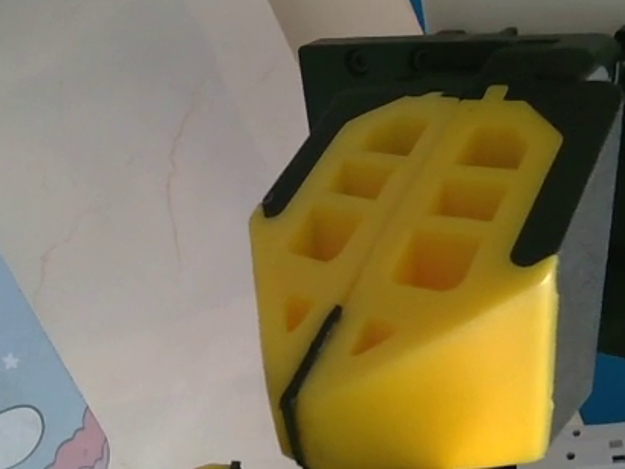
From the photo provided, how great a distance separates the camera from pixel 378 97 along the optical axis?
116mm

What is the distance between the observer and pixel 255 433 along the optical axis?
0.423m

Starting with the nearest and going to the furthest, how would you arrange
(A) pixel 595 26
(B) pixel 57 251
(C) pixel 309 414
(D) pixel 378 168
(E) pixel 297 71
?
(C) pixel 309 414 → (D) pixel 378 168 → (A) pixel 595 26 → (B) pixel 57 251 → (E) pixel 297 71

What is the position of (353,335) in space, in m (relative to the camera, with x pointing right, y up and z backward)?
(0.005, -0.013, -0.079)

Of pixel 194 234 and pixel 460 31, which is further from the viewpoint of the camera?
pixel 194 234

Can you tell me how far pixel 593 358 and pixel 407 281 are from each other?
4.2cm

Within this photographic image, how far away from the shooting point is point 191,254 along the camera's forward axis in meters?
0.428

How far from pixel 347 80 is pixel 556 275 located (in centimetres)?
8.1

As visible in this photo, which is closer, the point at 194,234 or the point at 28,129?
the point at 28,129

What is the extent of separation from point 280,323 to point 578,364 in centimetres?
5.0

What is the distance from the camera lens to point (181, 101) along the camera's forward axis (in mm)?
475

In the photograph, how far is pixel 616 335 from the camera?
0.132 m

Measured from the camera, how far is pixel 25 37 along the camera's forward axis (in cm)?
36.5

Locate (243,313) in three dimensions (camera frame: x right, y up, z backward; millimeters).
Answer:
(-52, -61, -454)

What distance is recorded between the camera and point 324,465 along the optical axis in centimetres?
7.8

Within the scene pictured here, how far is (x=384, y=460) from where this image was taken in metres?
0.080

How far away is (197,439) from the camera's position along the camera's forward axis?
1.230 feet

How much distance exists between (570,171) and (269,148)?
48.9 cm

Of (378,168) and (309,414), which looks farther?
(378,168)

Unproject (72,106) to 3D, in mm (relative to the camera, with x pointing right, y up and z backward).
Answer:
(-150, 80, -379)

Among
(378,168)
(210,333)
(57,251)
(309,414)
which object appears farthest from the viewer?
(210,333)

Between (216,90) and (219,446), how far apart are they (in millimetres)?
295
